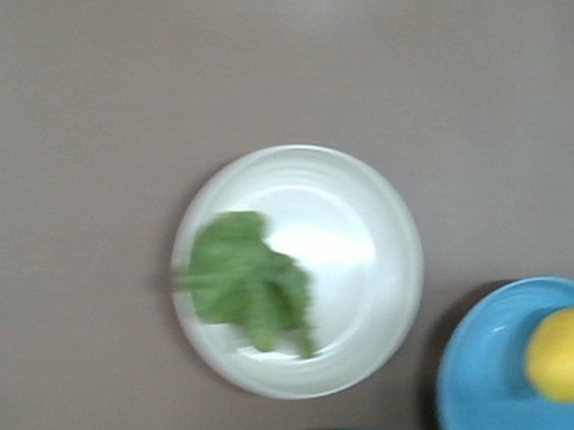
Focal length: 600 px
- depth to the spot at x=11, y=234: 16.8 in
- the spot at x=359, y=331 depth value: 19.7 in
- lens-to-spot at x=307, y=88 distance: 20.0 in
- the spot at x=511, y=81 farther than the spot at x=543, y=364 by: 3.0 in
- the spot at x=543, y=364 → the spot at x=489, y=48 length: 11.0 in
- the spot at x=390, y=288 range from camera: 20.0 in
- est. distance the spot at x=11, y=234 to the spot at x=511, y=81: 17.7 in
